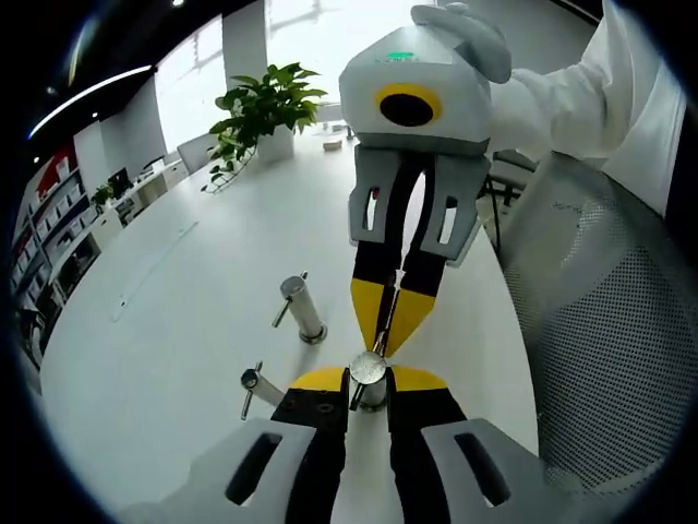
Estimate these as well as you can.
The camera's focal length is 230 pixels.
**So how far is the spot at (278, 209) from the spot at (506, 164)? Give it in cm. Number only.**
181.6

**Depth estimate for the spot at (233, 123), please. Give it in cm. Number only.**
54.4

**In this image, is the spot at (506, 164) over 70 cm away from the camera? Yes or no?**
yes

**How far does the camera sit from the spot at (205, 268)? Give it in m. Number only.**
0.289

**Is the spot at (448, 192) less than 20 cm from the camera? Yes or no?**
yes

